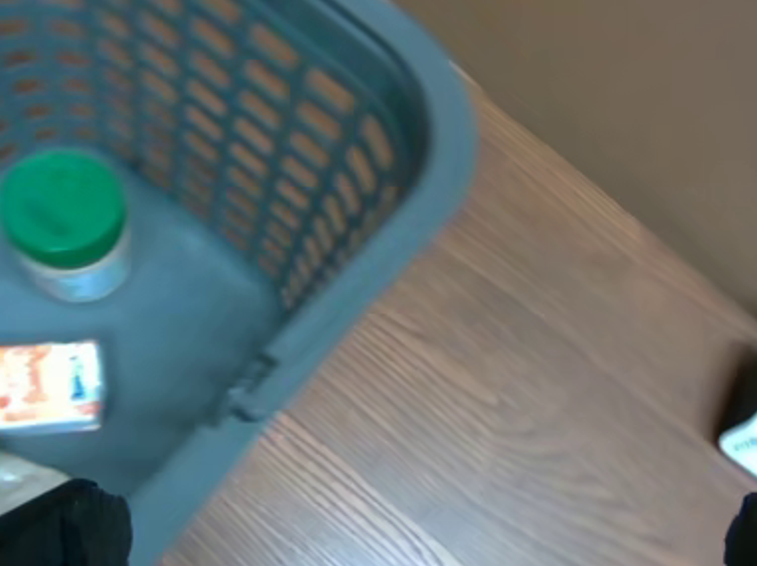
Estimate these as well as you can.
the green-lidded jar length (cm): 9.9
